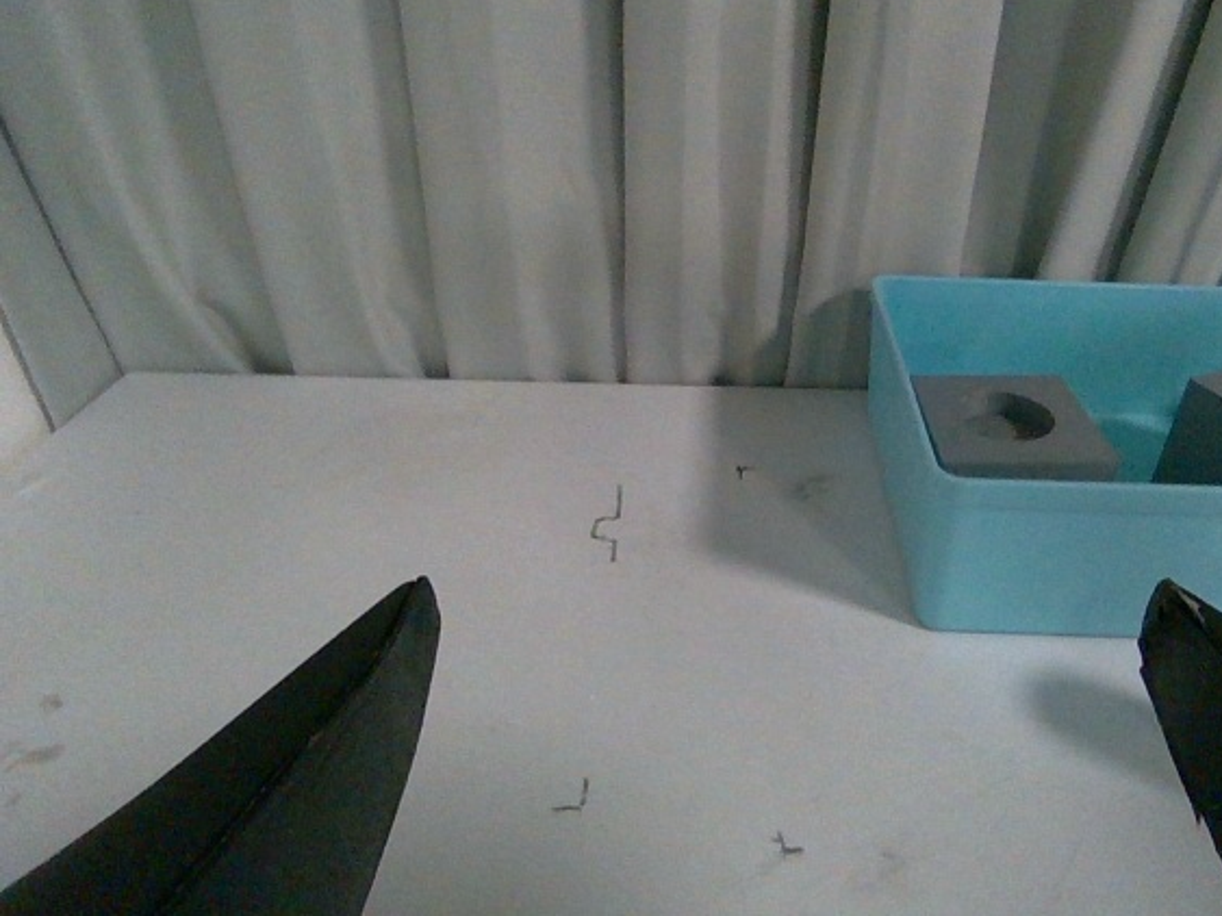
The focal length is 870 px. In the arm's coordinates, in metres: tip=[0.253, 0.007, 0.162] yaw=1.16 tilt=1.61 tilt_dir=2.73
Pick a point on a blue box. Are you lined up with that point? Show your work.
Blue box: pixel (1010, 556)
Spot straight below the gripper: below the image
Error right in the image ≈ 0.148 m
Error up in the image ≈ 0.248 m
Image right, in the arm's axes = (cos(yaw), sin(yaw)) = (cos(1.16), sin(1.16)) = (0.399, 0.917)
Image up, in the arm's axes = (-sin(yaw), cos(yaw)) = (-0.917, 0.399)
Move = error right × image right + error up × image up = 0.148 × (0.399, 0.917) + 0.248 × (-0.917, 0.399) = (-0.168, 0.235) m
Target = tip + move = (0.253, 0.007) + (-0.168, 0.235) = (0.085, 0.242) m
Distance to move = √((-0.168)² + 0.235²) = 0.289 m
Lined up (within 0.02 m)? 0.289 ≥ 0.02, so no
